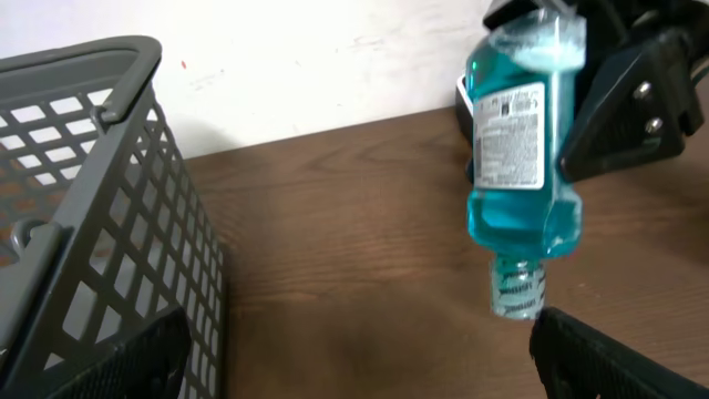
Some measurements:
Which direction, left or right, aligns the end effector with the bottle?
right

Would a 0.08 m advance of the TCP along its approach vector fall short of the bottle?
yep

